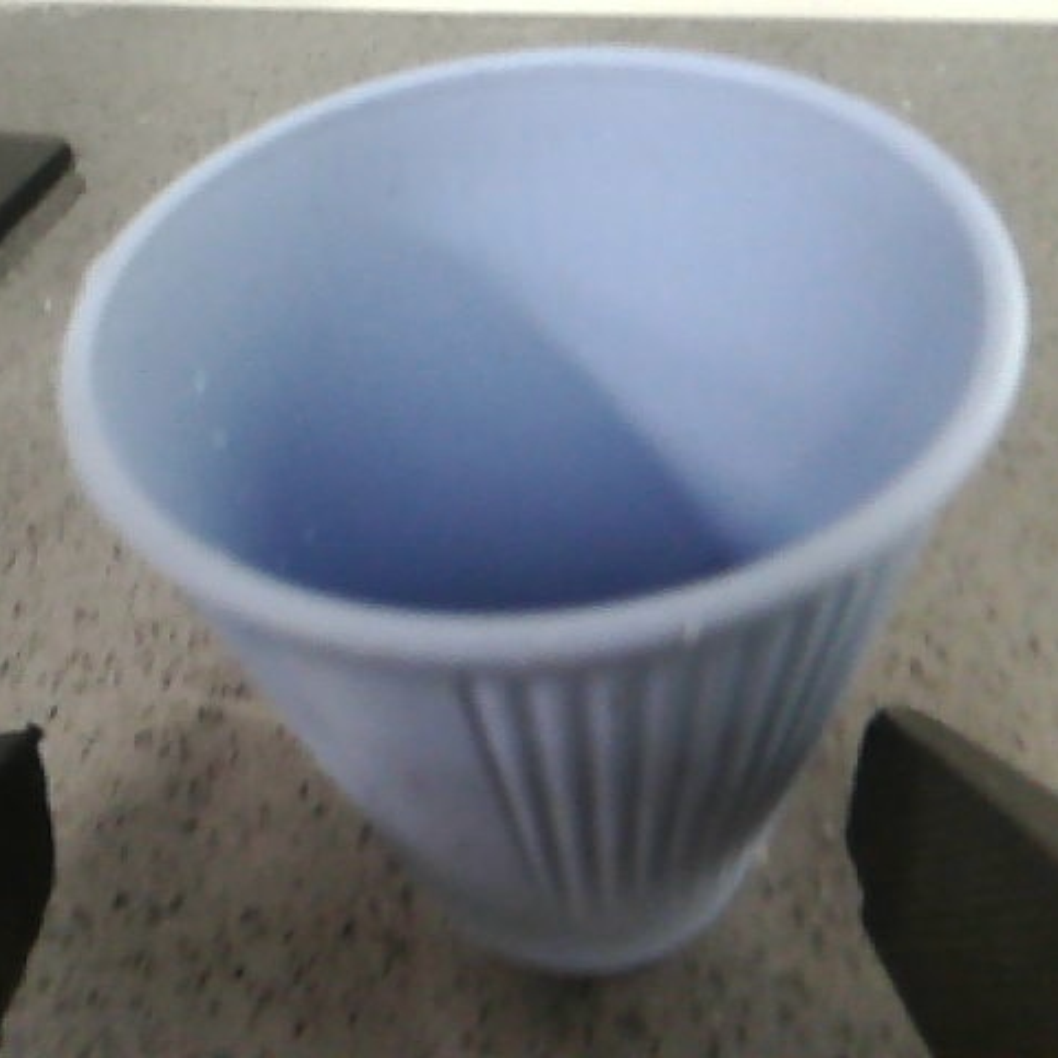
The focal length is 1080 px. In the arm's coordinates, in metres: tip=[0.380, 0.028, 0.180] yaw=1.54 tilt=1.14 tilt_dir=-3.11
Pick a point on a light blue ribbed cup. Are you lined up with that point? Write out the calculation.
Light blue ribbed cup: pixel (543, 395)
Spot straight below the gripper: (500, 923)
Offset right in the image: about 0.013 m
Offset up in the image: about 0.052 m
Image right, in the arm's axes = (cos(yaw), sin(yaw)) = (cos(1.54), sin(1.54)) = (0.031, 1.000)
Image up, in the arm's axes = (-sin(yaw), cos(yaw)) = (-1.000, 0.031)
Move = offset right * image right + offset up * image up = 0.013 * (0.031, 1.000) + 0.052 * (-1.000, 0.031) = (-0.052, 0.015) m
New position = tip + move = (0.380, 0.028) + (-0.052, 0.015) = (0.328, 0.043) m
Distance to move = sqrt((-0.052)^2 + 0.015^2) = 0.054 m
Lined up (within 0.02 m)? 0.054 >= 0.02, so no
